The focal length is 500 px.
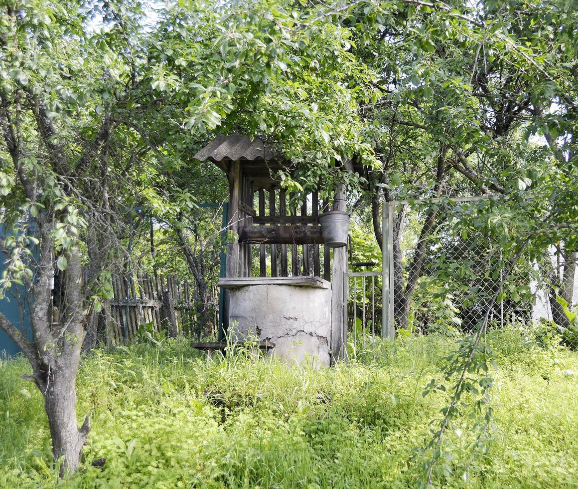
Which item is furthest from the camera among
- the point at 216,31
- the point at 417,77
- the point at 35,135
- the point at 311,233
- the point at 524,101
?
the point at 524,101

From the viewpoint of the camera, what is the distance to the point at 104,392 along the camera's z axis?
3.99 m

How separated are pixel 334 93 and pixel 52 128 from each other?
2.81 m

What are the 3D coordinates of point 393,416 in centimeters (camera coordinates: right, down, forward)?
(77, 126, 370)

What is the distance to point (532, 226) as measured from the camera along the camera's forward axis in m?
2.24

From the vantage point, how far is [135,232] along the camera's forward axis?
3701mm

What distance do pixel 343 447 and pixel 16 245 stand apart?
89.2 inches

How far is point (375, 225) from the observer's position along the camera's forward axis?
820cm

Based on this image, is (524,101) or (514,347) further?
(524,101)

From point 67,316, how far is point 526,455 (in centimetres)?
293

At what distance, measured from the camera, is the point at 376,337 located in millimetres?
6176

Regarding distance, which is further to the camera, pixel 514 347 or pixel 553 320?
pixel 553 320

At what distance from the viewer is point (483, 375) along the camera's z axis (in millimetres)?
2363

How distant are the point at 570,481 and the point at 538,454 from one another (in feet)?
1.07

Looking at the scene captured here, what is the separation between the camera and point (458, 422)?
3.54m

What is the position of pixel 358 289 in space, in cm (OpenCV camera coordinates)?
(126, 82, 912)

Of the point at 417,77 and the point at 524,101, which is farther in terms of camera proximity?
the point at 524,101

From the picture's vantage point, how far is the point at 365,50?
7.28 meters

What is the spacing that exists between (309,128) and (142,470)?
2.95 meters

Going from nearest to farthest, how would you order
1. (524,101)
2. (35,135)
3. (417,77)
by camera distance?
(417,77) < (35,135) < (524,101)

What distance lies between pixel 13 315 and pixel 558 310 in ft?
23.9

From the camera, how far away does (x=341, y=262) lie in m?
5.69

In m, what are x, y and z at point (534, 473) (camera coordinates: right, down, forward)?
(1.41, 1.31, 2.88)
